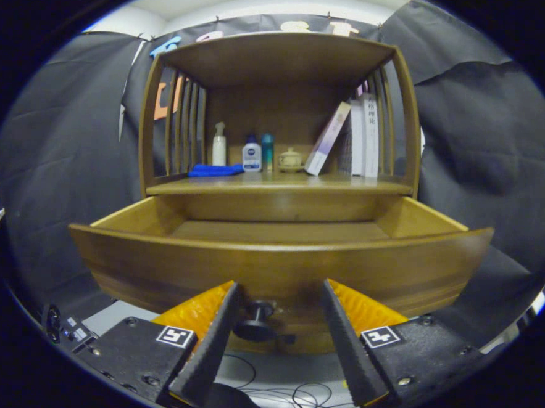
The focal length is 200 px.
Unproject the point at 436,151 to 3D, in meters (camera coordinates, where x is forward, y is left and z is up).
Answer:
(0.694, -0.808, 0.308)

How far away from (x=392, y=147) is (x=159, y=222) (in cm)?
55.7

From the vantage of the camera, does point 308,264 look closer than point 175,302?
Yes

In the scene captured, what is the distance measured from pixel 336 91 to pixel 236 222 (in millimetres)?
610

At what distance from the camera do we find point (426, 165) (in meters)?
0.772

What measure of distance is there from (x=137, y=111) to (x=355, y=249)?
4.390 feet

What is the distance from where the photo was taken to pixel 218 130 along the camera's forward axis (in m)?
0.616

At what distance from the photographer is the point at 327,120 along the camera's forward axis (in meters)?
0.607

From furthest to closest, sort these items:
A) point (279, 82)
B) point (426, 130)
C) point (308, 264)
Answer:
point (426, 130), point (279, 82), point (308, 264)

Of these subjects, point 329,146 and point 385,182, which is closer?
point 385,182

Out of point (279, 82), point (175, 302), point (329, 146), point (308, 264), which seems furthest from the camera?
point (279, 82)

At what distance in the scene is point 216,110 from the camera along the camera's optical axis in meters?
0.624

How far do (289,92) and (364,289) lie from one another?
69.7cm

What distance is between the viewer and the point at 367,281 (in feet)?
0.470

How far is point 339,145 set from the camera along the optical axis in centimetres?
60.3

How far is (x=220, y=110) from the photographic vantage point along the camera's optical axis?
624 millimetres

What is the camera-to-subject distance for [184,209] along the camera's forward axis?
0.462m

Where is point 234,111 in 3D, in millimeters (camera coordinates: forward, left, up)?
(623, 140, 376)

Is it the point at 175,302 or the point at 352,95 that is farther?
the point at 352,95

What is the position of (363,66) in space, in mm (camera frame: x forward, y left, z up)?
(376, -246, 450)

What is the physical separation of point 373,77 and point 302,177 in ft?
1.322

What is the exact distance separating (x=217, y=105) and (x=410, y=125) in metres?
0.619

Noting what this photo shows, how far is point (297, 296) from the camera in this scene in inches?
5.96
